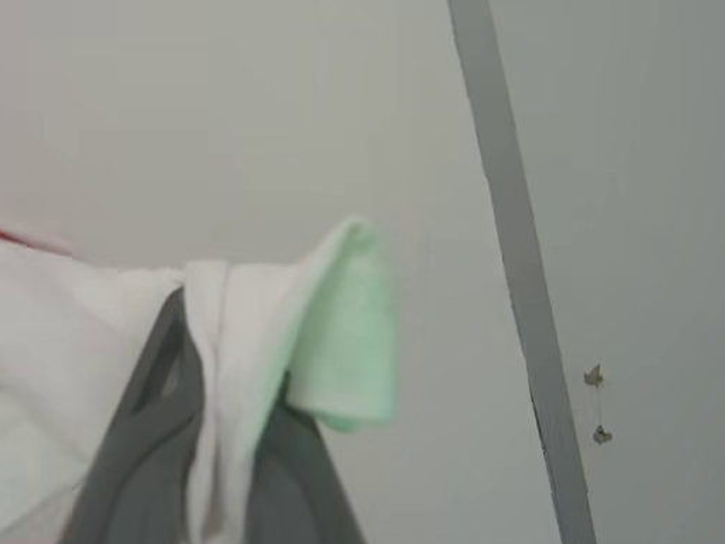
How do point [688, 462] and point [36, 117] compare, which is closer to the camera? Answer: point [36, 117]
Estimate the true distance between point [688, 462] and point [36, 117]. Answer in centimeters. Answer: 39.3 cm
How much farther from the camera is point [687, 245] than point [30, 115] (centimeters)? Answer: 10.7 cm
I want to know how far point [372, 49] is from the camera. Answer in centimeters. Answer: 33.9 cm
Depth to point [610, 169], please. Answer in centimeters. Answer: 38.5 cm
